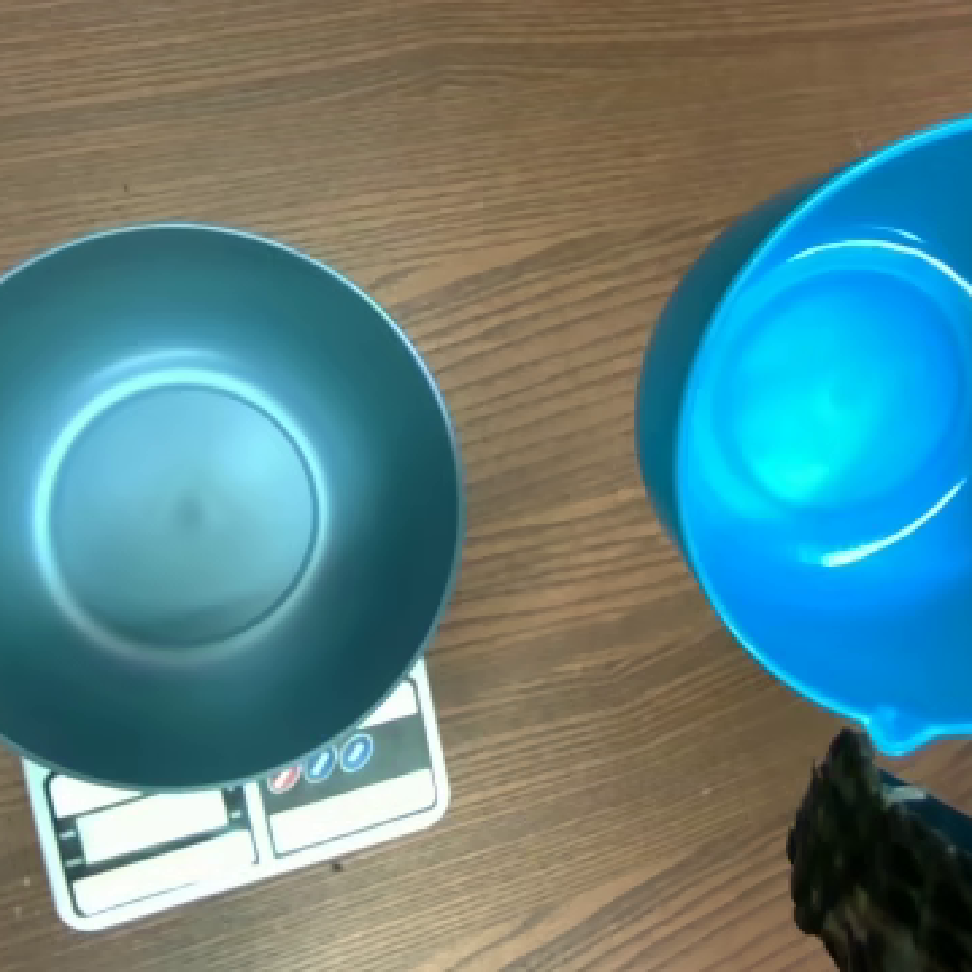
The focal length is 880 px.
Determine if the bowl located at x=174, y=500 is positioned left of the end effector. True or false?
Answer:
True.
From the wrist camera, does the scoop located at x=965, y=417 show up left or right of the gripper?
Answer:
Right.
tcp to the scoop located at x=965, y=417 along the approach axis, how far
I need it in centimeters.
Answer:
7.9 centimeters.
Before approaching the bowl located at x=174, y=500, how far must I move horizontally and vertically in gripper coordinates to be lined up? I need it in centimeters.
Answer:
Left 8.1 centimeters, down 7.2 centimeters.
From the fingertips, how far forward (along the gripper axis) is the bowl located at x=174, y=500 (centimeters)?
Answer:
21.2 centimeters.
